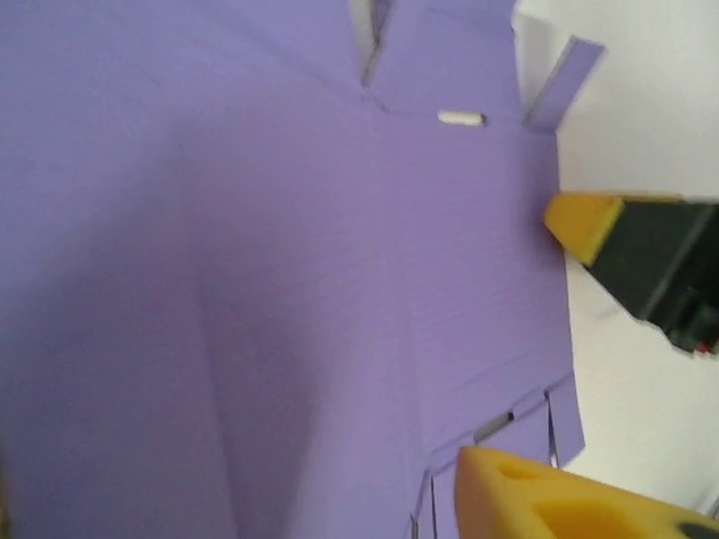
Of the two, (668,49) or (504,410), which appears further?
(668,49)

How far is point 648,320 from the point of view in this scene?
237 millimetres

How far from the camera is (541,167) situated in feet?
0.97

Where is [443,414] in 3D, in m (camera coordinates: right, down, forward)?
(0.037, 0.063, 0.225)

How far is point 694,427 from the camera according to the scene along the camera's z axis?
505 millimetres

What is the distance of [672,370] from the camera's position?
45.8 centimetres

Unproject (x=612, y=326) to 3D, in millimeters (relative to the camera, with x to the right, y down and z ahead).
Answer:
(179, 41, 368)

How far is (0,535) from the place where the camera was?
0.06 meters

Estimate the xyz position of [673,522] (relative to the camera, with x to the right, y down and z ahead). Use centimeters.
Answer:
(4.0, 3.2, 6.5)

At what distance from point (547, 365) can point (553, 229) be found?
8.1 cm

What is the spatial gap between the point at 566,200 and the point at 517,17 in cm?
10.6

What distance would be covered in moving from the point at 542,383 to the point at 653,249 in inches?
3.83

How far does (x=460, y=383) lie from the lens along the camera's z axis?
23.4cm

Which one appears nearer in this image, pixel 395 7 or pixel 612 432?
pixel 395 7

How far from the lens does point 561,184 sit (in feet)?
1.05

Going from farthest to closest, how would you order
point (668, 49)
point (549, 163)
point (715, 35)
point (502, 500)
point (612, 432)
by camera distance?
point (715, 35), point (668, 49), point (612, 432), point (549, 163), point (502, 500)

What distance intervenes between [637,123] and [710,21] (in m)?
0.25

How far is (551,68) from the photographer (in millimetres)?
314

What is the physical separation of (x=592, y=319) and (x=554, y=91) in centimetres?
15.0

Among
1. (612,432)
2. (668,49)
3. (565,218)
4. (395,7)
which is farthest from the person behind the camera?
(668,49)

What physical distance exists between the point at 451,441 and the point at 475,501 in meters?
0.15

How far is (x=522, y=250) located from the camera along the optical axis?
0.916 feet

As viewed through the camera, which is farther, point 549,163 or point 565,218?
point 549,163
